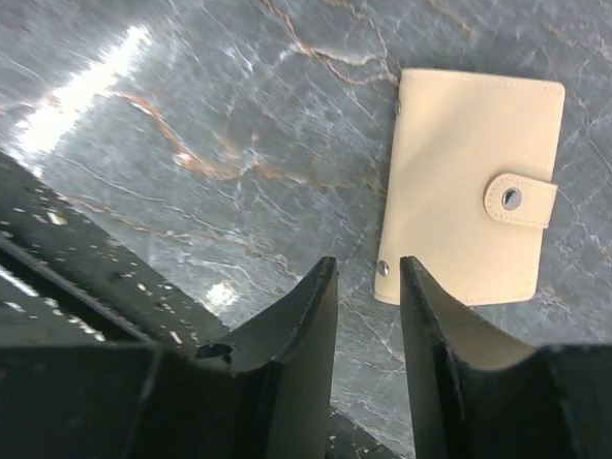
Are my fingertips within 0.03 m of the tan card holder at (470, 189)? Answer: No
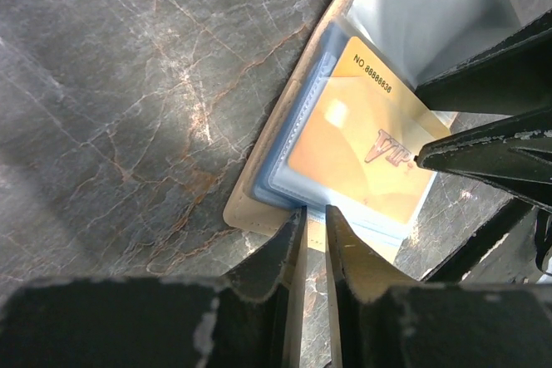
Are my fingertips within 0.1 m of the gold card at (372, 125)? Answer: Yes
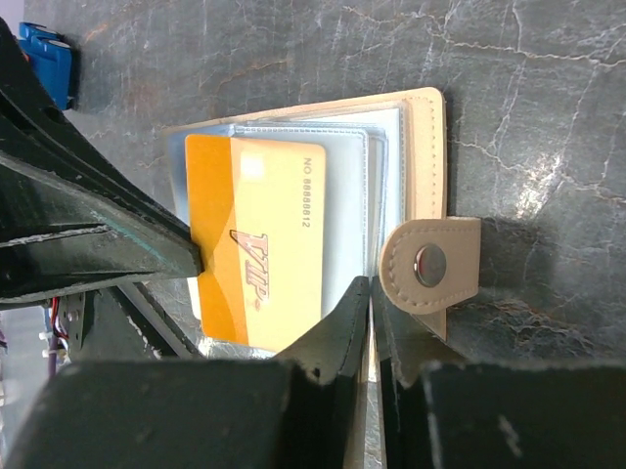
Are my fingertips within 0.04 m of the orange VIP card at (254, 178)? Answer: No
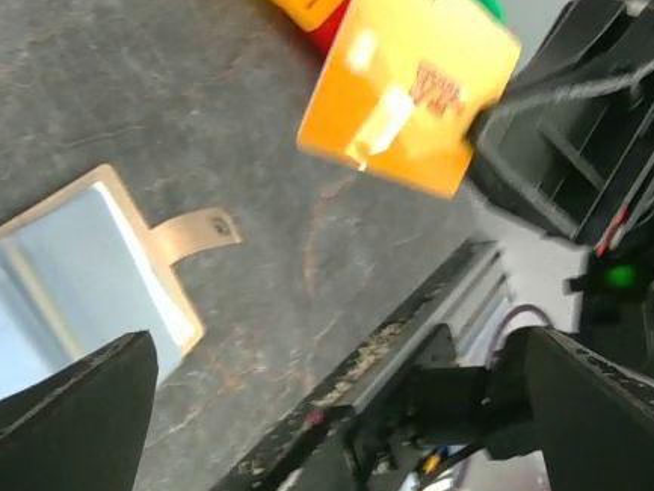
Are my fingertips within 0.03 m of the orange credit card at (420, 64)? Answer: No
